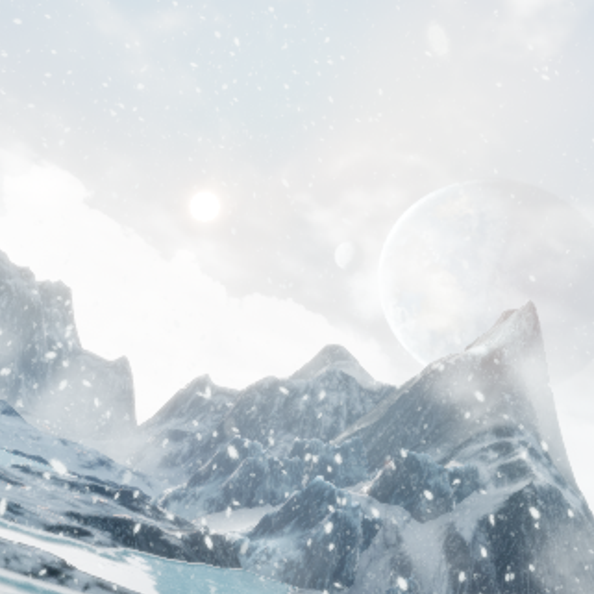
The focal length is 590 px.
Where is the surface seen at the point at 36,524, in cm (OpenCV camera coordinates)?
(-974, 821, 2446)

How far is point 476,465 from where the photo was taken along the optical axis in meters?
50.3

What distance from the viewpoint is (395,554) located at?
41549mm

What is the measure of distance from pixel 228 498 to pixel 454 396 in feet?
90.2

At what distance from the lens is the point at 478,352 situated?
7230 cm

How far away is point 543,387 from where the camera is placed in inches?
2736

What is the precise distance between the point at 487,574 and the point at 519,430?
20450 millimetres

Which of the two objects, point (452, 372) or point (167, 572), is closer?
point (167, 572)

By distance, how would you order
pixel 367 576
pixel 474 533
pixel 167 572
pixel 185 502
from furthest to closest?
pixel 185 502, pixel 474 533, pixel 367 576, pixel 167 572

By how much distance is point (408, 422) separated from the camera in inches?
2543

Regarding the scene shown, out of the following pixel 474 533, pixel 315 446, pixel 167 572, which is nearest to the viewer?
pixel 167 572

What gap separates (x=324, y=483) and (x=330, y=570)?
6.37 m

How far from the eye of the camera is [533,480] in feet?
161

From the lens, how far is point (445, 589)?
129 ft

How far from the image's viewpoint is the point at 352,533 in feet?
134

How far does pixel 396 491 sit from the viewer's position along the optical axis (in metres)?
47.2

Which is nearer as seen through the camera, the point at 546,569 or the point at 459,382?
the point at 546,569

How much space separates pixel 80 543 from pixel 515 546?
28902mm

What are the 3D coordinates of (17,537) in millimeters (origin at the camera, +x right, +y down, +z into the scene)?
(-9510, 7914, 22380)

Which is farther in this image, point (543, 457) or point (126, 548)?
point (543, 457)

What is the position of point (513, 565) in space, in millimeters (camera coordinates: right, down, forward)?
(13814, 16331, 40845)

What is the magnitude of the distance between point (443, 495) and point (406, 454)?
3.90 meters

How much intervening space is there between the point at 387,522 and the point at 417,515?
251 centimetres
